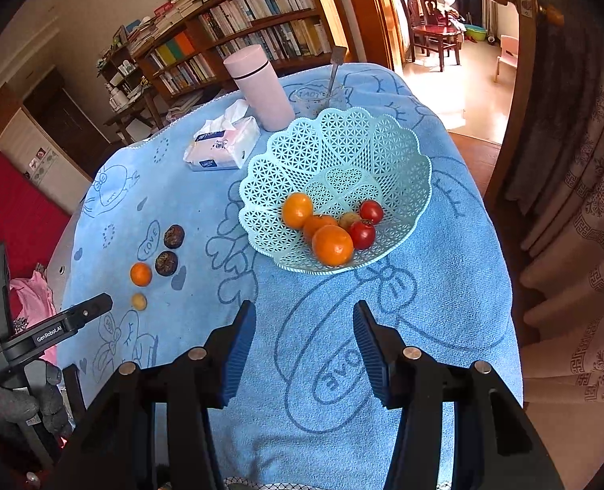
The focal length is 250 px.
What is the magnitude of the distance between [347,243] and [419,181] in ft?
0.338

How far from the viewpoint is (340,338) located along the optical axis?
0.744ft

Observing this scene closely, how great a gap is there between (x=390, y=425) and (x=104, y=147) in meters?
5.520

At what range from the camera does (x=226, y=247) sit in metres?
0.322

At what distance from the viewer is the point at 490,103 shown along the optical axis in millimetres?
1286

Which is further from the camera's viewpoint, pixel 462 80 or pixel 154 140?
pixel 462 80

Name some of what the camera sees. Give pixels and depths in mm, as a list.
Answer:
- small yellowish fruit (348, 220): 254 mm
- light-blue lattice basket (345, 143): 305 mm
- loose orange (141, 274): 328 mm

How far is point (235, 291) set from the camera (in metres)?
0.289

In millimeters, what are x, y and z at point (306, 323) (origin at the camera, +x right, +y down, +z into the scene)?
(5, 81, 245)

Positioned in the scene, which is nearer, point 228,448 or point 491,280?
point 491,280

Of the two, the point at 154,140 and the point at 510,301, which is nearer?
the point at 510,301

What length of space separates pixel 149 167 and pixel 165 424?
56.0cm

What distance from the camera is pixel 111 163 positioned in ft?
1.628

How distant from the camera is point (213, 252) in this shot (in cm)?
32.8

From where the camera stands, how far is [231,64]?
281 millimetres

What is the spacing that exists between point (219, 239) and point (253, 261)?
7.2cm

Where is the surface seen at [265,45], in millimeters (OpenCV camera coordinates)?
(-195, -1084, 1003)

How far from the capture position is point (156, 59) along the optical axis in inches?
50.61
